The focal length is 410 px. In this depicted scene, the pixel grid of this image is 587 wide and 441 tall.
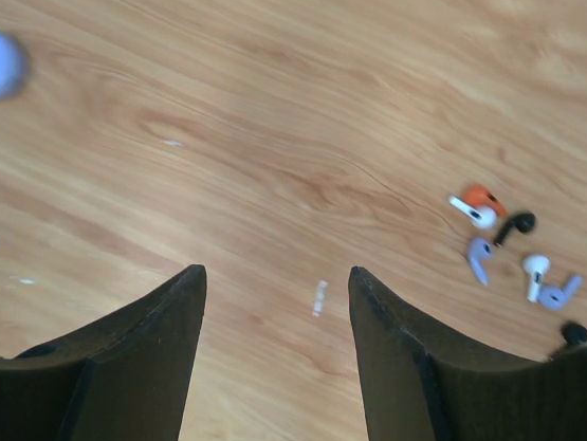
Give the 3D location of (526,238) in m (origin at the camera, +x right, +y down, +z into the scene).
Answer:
(0.166, 0.013, 0.290)

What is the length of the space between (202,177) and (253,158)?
0.040 meters

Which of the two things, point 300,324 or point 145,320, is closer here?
point 145,320

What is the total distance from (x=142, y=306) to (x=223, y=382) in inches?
8.63

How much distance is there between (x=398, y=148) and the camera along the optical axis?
295 millimetres

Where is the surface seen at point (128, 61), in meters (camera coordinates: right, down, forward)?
(-0.123, -0.118, 0.305)

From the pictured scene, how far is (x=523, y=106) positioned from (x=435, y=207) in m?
0.096

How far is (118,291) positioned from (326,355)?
0.160 metres

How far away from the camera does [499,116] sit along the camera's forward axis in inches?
11.49

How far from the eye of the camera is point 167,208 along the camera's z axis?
11.91 inches

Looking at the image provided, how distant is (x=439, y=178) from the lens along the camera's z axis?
0.963 ft

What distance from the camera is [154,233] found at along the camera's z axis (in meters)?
0.303

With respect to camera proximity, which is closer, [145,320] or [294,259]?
[145,320]

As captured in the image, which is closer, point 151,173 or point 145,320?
point 145,320

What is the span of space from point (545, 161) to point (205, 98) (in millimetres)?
248

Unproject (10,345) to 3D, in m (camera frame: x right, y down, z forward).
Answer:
(-0.214, 0.094, 0.307)

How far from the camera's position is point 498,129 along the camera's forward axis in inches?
11.49

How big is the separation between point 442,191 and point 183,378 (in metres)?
0.232

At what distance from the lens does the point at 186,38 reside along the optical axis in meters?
0.303

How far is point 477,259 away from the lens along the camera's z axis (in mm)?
287

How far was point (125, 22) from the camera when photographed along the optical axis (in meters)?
0.305
